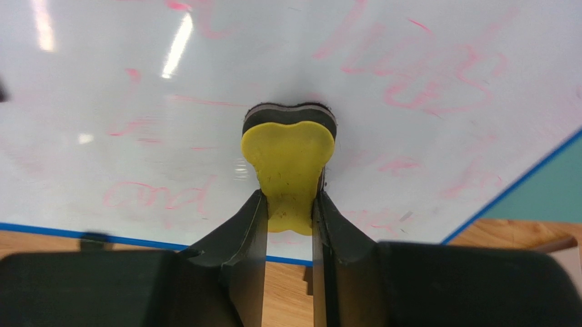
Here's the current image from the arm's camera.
Depth-wise, of the point at [258, 279] and the point at [244, 265], the nearer is the point at [244, 265].
Depth-wise, of the point at [536, 238] and the point at [435, 119], the nearer is the point at [435, 119].
Depth-wise, of the point at [255, 270] and the point at [318, 42], the nearer is the point at [255, 270].
The estimated depth of the point at [356, 22] from the camera is 116 millimetres.
distance from the point at [258, 279] to the point at [244, 265] is roughly 29 millimetres
